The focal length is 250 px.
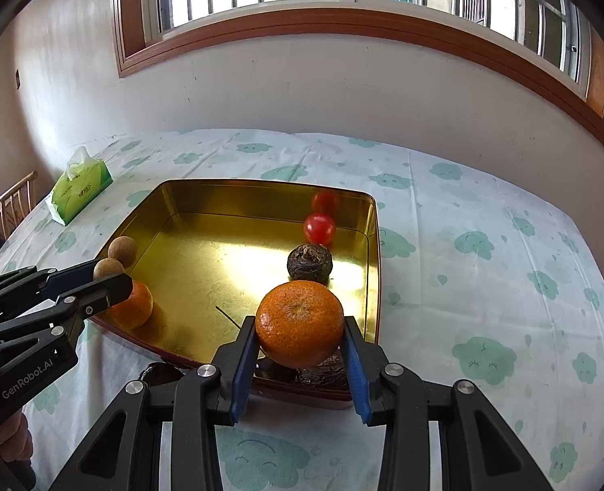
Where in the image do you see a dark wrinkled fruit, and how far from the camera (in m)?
[310,262], 0.199 m

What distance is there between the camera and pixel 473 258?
0.230 metres

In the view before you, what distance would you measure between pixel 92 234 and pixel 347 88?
563 millimetres

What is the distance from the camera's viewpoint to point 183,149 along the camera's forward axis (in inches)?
17.54

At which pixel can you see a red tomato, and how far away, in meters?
(319, 228), 0.227 meters

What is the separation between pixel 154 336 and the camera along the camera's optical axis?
0.565 feet

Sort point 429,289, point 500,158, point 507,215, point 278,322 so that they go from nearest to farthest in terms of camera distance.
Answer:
point 278,322
point 429,289
point 507,215
point 500,158

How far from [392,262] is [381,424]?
18.3 centimetres

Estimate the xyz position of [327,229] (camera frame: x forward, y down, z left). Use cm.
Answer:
(22.7, -1.5, -2.4)

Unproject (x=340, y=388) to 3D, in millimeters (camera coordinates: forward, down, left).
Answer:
(124, 81, -22)

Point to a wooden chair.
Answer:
(13, 203)

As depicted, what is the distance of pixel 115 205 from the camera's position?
31.6 cm

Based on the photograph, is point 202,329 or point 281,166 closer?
point 202,329

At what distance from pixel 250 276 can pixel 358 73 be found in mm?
492

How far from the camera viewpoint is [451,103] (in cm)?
40.6

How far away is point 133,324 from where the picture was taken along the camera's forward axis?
161 mm

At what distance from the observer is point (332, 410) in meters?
0.137

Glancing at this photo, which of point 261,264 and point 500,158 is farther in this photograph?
point 500,158

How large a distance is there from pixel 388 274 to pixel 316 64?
0.496 meters

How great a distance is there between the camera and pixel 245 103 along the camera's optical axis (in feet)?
1.862
